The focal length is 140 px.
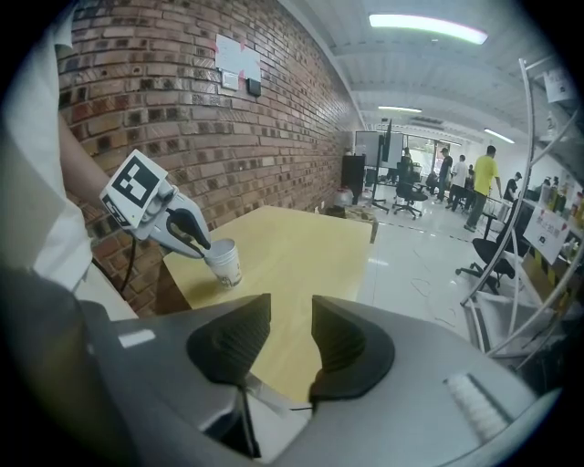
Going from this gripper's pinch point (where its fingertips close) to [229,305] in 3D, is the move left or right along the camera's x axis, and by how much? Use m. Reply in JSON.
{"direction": "left", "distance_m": 0.037}

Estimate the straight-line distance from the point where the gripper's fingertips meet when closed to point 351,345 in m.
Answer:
0.064

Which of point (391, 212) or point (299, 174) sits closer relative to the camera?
point (299, 174)

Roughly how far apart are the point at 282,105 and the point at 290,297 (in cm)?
109.3

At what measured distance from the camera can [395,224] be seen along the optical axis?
2.002m

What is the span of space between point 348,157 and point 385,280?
2125 millimetres

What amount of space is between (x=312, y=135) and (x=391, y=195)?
3144 millimetres

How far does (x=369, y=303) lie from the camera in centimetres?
94.2

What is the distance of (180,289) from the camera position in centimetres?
29.0

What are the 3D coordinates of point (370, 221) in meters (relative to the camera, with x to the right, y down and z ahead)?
(0.950, -0.068, 1.530)

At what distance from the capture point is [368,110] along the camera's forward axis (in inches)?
121.82

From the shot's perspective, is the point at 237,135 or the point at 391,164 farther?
the point at 391,164

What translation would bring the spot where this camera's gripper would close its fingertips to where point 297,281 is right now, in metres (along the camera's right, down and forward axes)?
(0.022, 0.079, 0.215)

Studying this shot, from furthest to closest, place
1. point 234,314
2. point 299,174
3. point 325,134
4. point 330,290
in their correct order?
1. point 325,134
2. point 299,174
3. point 330,290
4. point 234,314

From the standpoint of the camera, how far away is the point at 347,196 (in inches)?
83.36

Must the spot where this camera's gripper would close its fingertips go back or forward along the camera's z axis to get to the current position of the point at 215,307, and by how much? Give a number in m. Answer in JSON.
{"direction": "back", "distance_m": 0.030}

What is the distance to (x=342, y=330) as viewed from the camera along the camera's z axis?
0.066 m

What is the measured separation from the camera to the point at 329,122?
1.506 meters

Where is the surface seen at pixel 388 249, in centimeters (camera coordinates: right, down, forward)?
(118.8, 28.0, 149.2)

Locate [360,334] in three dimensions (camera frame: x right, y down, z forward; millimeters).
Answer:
(33, 51, 52)

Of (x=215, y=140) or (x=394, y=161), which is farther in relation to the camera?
(x=394, y=161)

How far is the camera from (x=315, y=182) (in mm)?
1481

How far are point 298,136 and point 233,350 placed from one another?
1255 millimetres

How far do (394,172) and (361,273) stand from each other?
3233mm

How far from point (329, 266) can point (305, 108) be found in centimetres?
129.9

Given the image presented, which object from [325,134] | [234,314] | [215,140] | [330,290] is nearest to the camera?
[234,314]

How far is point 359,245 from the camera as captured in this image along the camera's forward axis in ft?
1.400
